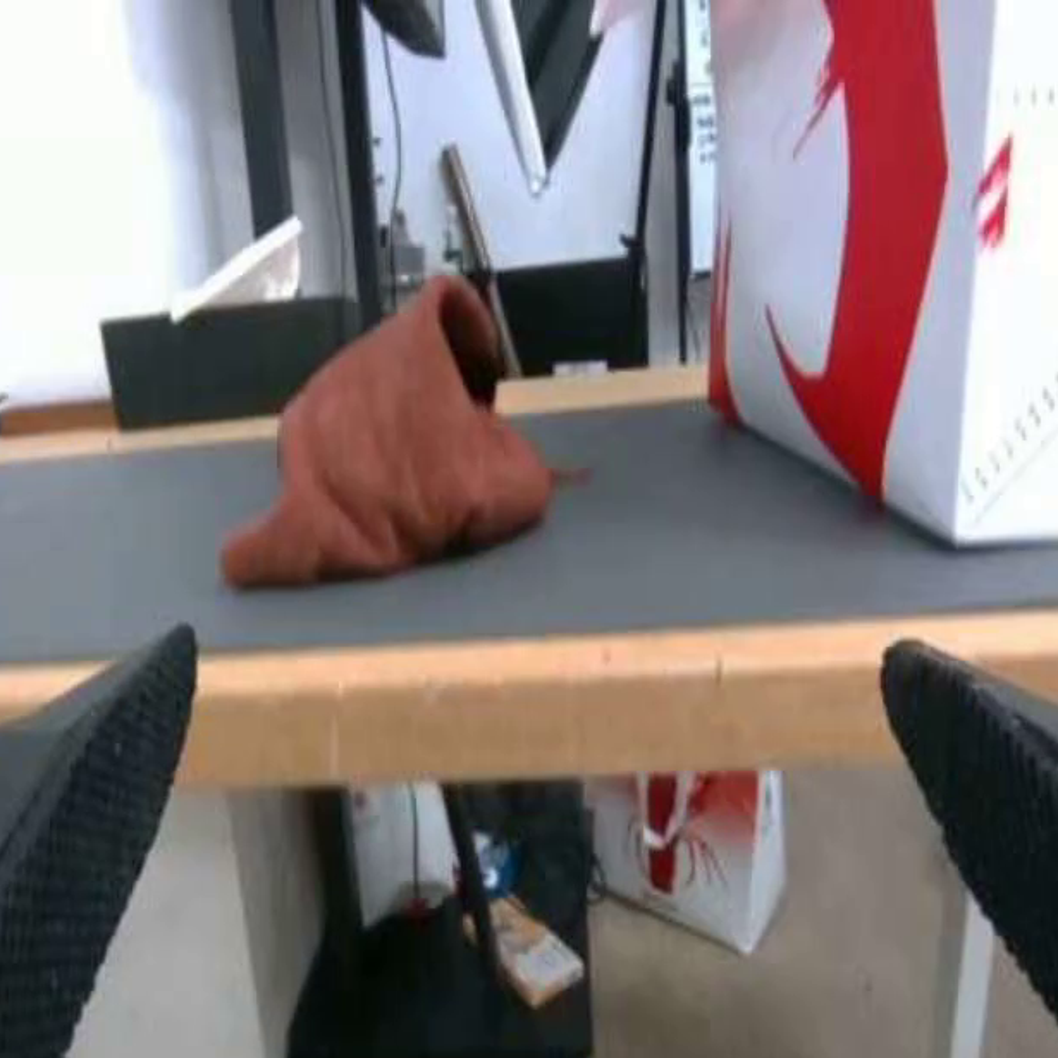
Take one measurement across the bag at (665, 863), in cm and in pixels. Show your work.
Actual span: about 30.8 cm
Opposite edges: (599, 865), (783, 861)
Span in the image = sqrt((783 - 599)^2 + (865 - 861)^2) = 184 px
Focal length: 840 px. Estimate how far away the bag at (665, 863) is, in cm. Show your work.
Depth = focal length * actual span / span in the image = 840 * 30.8 / 184 = 140.6 cm
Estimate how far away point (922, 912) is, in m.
1.38
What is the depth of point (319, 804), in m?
1.22
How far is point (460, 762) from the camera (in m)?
0.23
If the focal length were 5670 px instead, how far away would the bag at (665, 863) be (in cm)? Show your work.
Depth = focal length * actual span / span in the image = 5670 * 30.8 / 184 = 949.1 cm
